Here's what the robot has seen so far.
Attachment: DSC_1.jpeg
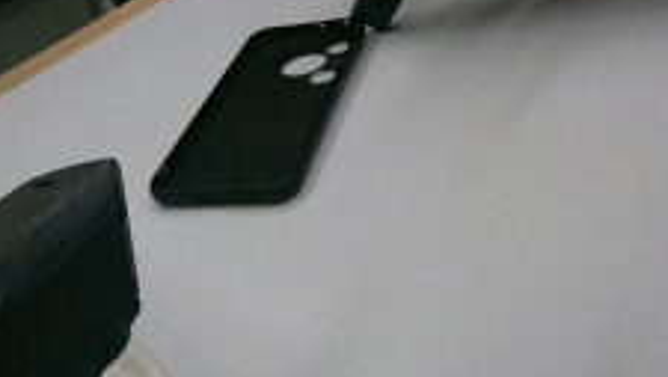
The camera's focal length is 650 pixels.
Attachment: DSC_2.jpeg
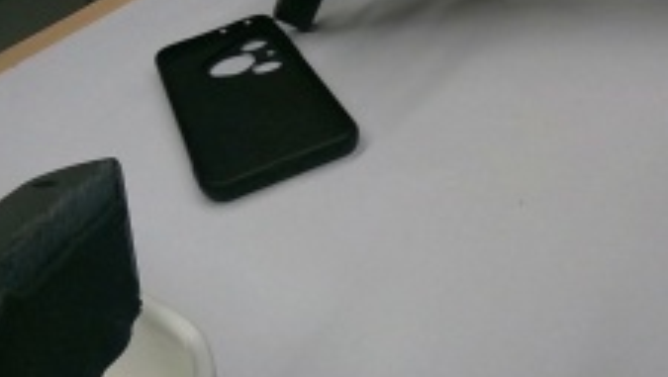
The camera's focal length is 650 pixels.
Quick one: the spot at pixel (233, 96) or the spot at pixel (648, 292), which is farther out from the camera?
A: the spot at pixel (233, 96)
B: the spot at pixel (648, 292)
A

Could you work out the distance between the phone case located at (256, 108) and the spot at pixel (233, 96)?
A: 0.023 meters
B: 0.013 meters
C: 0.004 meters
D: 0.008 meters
A

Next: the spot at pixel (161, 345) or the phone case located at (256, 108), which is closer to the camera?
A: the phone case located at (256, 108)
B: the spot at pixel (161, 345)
B

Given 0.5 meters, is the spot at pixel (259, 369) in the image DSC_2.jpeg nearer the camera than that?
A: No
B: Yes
B

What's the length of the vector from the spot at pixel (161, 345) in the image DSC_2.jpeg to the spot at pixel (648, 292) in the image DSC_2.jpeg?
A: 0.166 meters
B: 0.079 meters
A

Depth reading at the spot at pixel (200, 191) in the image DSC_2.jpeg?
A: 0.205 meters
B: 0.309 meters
B

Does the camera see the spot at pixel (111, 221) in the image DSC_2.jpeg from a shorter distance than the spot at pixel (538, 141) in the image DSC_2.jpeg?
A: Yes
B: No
A

